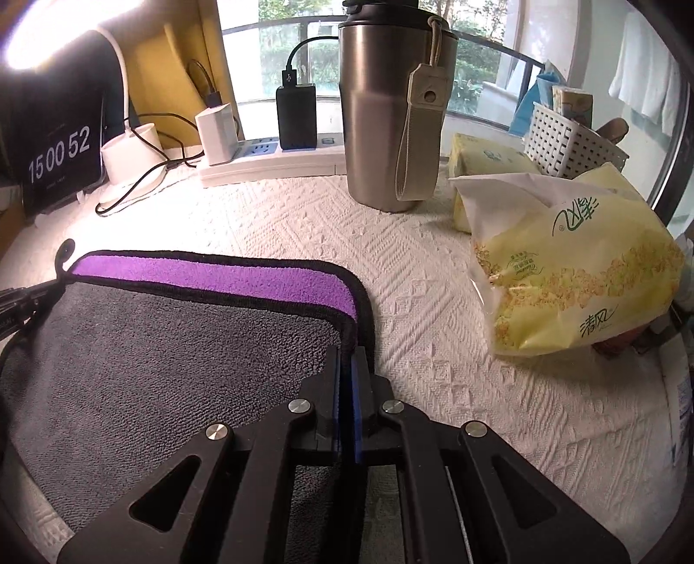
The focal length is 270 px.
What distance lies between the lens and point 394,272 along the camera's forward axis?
17.2 centimetres

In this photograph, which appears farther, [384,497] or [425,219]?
[425,219]

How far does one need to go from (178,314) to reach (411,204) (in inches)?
7.65

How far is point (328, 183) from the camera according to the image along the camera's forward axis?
0.249 metres

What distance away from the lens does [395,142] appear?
0.165 m

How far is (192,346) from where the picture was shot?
12.7 centimetres

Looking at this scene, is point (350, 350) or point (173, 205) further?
point (173, 205)

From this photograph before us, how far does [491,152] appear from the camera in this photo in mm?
199

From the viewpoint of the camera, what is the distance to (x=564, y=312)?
0.095 m

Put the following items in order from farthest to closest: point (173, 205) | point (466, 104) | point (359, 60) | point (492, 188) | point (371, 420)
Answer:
point (466, 104)
point (173, 205)
point (359, 60)
point (492, 188)
point (371, 420)

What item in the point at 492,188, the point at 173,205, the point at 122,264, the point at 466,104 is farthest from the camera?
the point at 466,104

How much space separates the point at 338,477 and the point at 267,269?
12.6 cm

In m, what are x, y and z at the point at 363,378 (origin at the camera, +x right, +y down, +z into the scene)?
(0.007, 0.035, 0.095)

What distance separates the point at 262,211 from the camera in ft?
0.715

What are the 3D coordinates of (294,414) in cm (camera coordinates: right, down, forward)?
(-1.5, 4.0, 7.3)

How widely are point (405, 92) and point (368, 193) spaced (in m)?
0.092

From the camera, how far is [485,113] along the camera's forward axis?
5.559 feet

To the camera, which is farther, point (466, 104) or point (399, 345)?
point (466, 104)

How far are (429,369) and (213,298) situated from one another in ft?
0.424

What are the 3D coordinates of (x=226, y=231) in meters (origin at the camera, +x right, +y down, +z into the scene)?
(-0.095, -0.042, 0.200)

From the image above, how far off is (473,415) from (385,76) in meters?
0.201

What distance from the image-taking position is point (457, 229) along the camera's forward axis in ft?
0.660

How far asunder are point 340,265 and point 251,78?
2.172m
